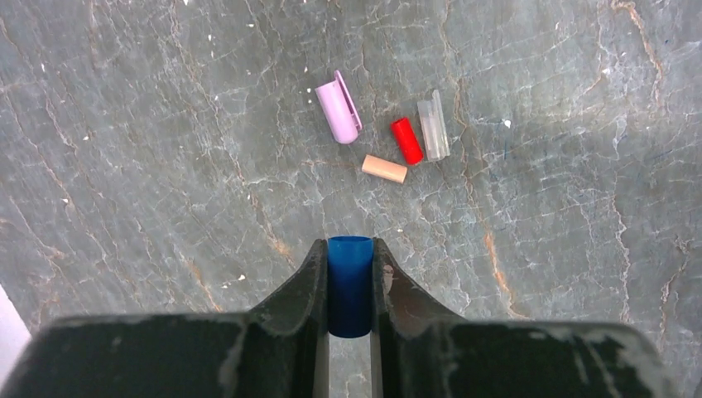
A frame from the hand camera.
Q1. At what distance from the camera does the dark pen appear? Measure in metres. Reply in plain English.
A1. This image doesn't seem to have a dark pen in it.

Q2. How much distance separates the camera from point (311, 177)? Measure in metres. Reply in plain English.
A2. 0.272 m from the camera.

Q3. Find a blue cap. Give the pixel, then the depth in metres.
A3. (350, 286), 0.116 m

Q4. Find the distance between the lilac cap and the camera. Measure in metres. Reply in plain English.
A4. I'd estimate 0.225 m.

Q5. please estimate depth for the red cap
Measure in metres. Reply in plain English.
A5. The camera is 0.236 m from the red cap.

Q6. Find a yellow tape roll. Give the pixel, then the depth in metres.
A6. I can't tell, because I don't see any yellow tape roll.

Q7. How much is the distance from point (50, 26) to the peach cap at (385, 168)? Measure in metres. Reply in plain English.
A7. They're about 0.273 m apart.

